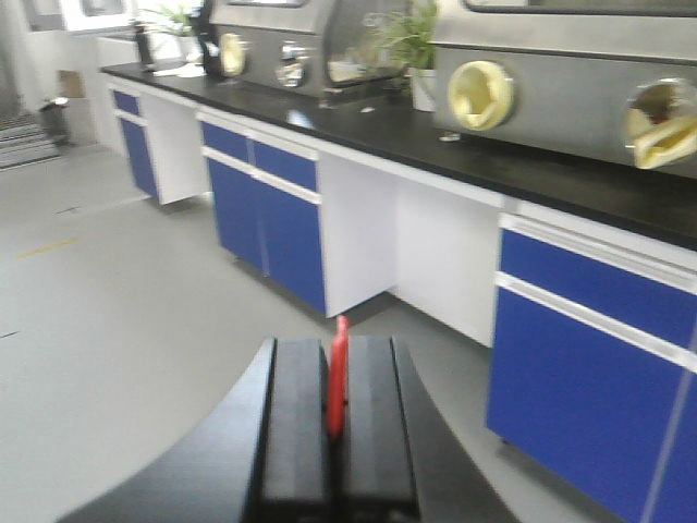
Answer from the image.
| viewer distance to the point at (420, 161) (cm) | 123.0 |
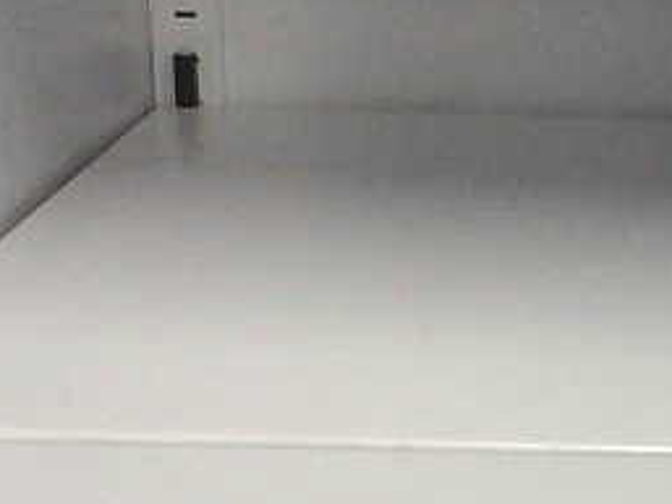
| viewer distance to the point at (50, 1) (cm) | 45.1 |
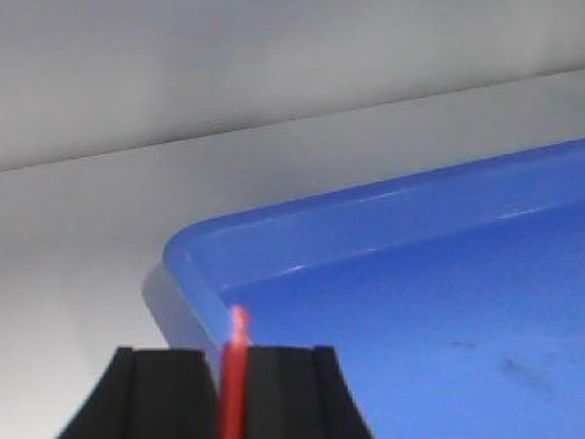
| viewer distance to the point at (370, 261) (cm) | 44.3 |
